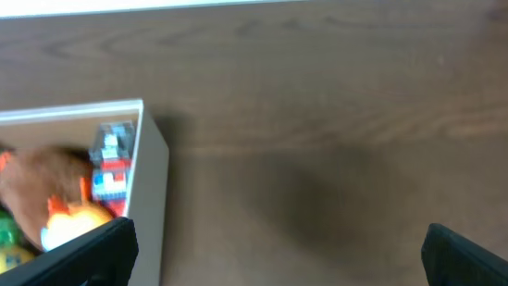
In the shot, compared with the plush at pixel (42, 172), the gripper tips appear lower.
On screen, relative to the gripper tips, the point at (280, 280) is lower.
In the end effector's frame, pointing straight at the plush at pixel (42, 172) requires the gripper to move down.
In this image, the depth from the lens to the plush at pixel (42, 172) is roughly 286mm.
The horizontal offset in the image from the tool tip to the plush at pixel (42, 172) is 225mm to the left.
